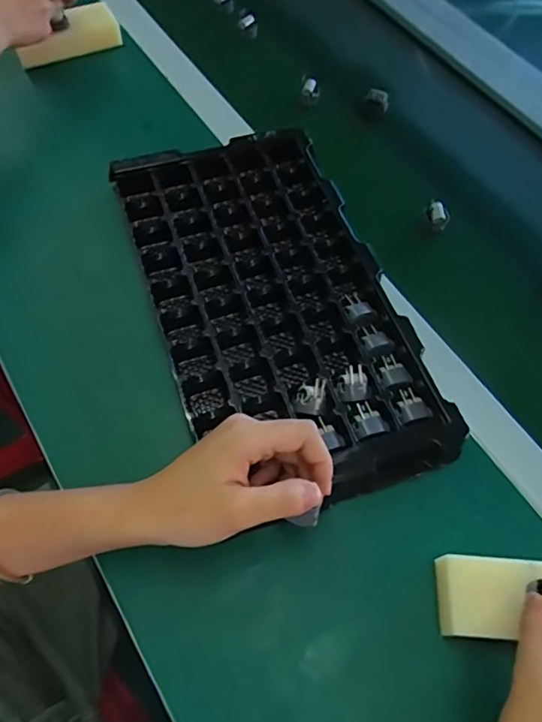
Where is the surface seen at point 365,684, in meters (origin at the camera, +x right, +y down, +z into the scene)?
(0.061, 0.210, 0.347)

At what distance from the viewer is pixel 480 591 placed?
358 millimetres

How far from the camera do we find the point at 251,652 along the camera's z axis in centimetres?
35.7

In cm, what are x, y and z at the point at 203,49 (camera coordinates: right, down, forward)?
(-13.3, -60.9, 104.6)

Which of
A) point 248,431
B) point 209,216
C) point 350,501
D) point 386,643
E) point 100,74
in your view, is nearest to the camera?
point 248,431

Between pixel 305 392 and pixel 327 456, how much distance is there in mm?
91

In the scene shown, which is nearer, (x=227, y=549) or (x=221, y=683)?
(x=221, y=683)

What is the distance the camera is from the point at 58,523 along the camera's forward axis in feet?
1.083

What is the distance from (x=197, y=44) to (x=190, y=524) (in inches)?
39.64

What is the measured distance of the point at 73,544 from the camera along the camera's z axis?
33.7cm

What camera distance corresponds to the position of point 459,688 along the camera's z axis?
34.8cm

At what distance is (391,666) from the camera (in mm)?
354

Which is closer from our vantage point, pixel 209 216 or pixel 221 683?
pixel 221 683

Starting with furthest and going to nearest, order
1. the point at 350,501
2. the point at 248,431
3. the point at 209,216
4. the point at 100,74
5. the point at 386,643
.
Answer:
the point at 100,74, the point at 209,216, the point at 350,501, the point at 386,643, the point at 248,431

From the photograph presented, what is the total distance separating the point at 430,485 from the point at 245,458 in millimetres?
172

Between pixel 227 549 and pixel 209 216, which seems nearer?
pixel 227 549

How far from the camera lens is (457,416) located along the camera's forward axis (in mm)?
413

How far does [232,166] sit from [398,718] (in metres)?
0.470

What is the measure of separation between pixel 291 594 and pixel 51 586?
0.884 ft

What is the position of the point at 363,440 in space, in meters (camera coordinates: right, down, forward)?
(0.070, 0.060, 0.403)

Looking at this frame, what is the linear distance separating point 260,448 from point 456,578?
16.7 cm

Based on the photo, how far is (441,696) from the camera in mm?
345

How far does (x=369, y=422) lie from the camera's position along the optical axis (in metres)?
0.418
